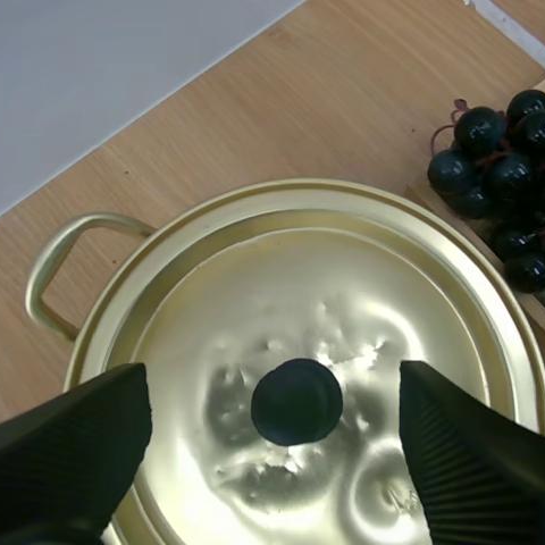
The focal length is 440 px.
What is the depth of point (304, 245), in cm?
17.3
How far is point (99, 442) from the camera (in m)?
0.089
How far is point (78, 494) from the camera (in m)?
0.082
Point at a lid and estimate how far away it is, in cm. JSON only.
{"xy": [324, 296], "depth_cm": 16.4}
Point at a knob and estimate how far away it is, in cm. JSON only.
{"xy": [295, 400], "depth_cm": 12.8}
